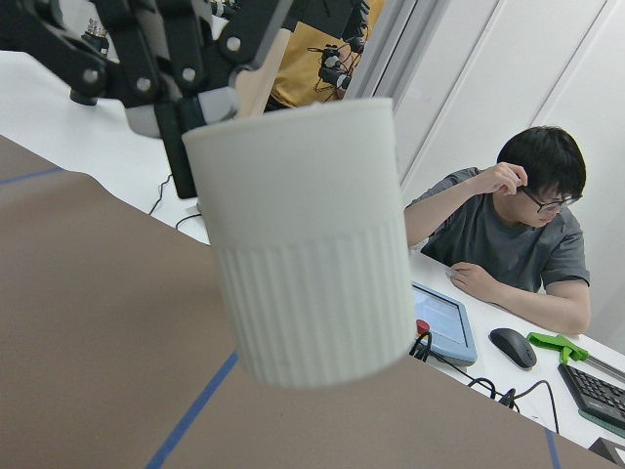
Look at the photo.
1. How wide is the cup at pixel [298, 185], for grasping purposes? Tell me briefly.
My estimate is 5.9 cm.
2. How far from the camera would you say the cup at pixel [298, 185] is? Tell me briefly.
11.8 cm.
